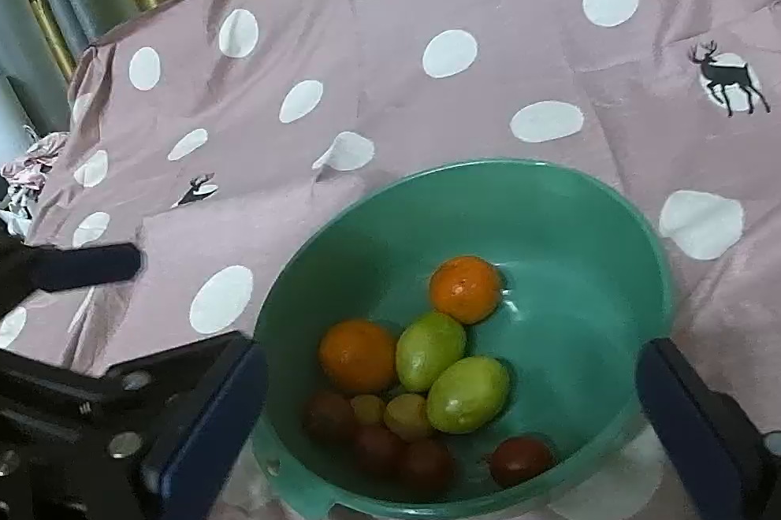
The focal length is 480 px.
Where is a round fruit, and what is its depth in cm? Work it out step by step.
Location: (466, 284)
Opposite edges: (434, 271), (497, 304)
Span in the image = √((497 − 434)² + (304 − 271)²) = 71 px
Actual span ≈ 4.2 cm
Distance from the camera = focal length × actual span / span in the image = 480 × 4.2 / 71 = 28.4 cm
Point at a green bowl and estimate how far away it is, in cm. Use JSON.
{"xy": [575, 255], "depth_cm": 27.8}
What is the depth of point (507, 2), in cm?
54.5
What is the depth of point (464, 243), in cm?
30.9
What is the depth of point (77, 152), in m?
0.62
